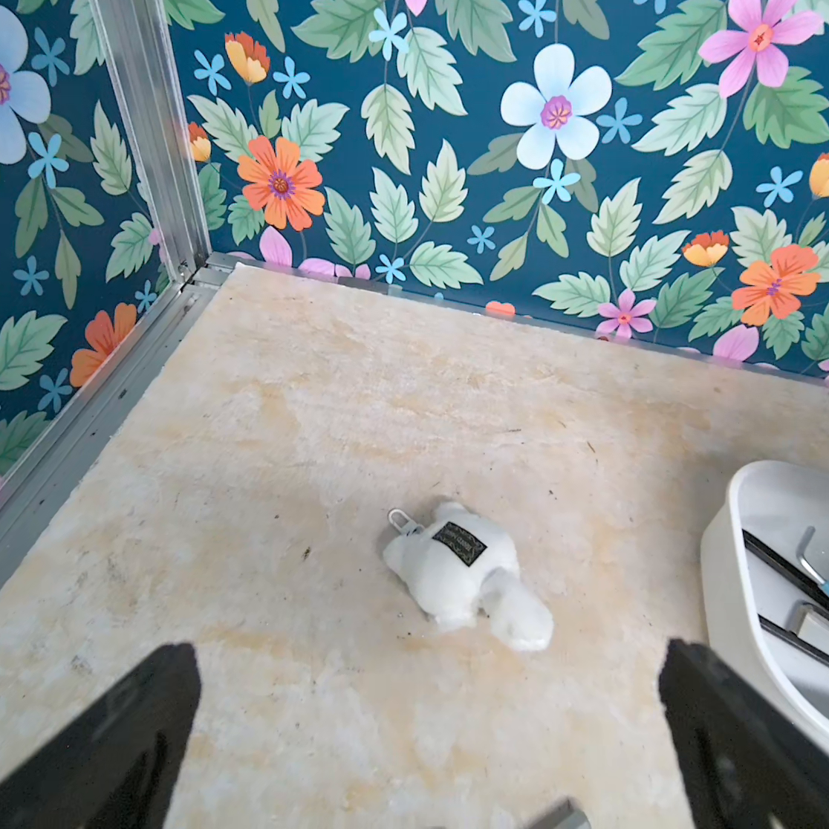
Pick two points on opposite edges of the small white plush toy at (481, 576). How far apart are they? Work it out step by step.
Actual size ≈ 6.0 cm
Edge pixels: (432, 616), (515, 550)
Size in pixels = √((515 - 432)² + (616 - 550)²) = 106 px
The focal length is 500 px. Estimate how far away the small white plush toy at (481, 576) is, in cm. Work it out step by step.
Distance from the camera = focal length × actual size / size in pixels = 500 × 6.0 / 106 = 28.3 cm
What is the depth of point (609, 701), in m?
0.286
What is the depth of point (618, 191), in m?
0.447
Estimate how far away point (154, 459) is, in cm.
35.6
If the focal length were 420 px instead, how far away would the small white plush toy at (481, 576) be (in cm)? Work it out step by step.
Distance from the camera = focal length × actual size / size in pixels = 420 × 6.0 / 106 = 23.8 cm
